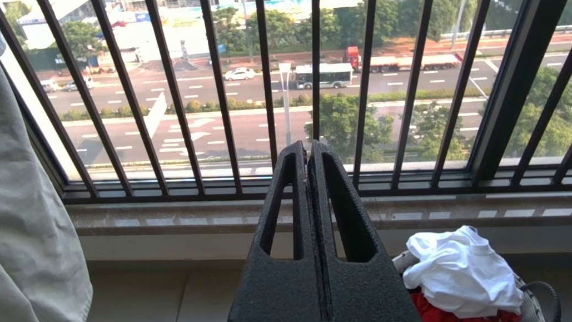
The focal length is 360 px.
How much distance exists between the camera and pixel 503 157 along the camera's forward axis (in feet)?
3.82

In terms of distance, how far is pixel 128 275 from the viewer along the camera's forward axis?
1.32m

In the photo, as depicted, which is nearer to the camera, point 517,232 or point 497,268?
point 497,268

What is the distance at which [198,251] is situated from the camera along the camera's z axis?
4.173ft

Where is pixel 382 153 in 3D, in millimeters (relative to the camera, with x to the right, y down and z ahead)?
(294, -22, 1137)

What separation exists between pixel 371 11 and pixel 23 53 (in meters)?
0.86

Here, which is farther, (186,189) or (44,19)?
(186,189)

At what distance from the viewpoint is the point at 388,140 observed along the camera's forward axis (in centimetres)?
110.4

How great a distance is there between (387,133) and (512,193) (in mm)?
466

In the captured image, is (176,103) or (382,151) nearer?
(176,103)

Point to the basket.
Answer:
[543,308]

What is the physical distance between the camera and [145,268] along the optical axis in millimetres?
1327

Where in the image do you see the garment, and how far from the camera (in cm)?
(459, 275), 82.1 cm

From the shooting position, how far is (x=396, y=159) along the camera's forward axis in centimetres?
110.9

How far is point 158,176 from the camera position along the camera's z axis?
1.15 metres

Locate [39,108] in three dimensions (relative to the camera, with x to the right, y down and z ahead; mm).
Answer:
(-721, -154, 1036)

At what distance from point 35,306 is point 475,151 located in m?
1.20

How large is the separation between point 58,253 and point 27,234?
0.310 ft

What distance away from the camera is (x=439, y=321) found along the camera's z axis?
2.722 ft
